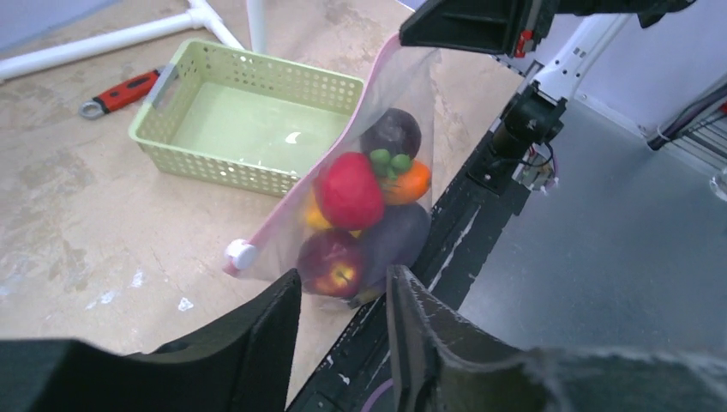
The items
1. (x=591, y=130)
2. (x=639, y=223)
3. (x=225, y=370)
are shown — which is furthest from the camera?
(x=591, y=130)

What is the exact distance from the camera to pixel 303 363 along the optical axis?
455mm

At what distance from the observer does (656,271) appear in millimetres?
613

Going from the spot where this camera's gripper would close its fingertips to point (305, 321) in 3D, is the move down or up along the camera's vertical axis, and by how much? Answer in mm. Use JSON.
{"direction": "down", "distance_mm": 122}

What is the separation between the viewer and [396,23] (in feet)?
2.664

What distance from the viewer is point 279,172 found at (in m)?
0.476

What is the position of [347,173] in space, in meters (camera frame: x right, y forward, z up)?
(-0.020, 0.334, 0.032)

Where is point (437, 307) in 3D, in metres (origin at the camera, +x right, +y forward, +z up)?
(0.019, 0.100, -0.027)

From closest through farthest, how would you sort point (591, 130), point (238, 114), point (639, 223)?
1. point (238, 114)
2. point (639, 223)
3. point (591, 130)

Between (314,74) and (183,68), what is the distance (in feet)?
0.641

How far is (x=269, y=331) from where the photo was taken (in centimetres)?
8.9

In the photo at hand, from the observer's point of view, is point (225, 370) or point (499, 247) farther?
point (499, 247)

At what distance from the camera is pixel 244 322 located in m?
0.085

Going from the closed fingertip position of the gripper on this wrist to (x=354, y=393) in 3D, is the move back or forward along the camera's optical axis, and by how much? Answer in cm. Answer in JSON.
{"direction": "forward", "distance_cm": 30.0}

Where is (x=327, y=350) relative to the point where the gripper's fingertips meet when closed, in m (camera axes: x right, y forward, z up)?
(-0.045, 0.319, -0.155)

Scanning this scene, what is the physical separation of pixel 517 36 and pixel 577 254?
17.98 inches

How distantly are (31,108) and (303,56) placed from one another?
0.440 meters

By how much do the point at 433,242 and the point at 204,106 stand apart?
0.435 meters

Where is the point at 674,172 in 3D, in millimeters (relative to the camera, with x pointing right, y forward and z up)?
(619, 739, 75)

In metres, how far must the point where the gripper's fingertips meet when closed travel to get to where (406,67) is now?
0.224

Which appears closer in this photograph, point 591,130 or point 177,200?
point 177,200

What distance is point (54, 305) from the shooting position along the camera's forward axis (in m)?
0.433

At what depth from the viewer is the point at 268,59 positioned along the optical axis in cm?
57.7

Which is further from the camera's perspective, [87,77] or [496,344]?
[87,77]

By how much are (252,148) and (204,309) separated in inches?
10.13

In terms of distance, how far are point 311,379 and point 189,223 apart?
26.9cm

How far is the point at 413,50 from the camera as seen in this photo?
1.010 feet
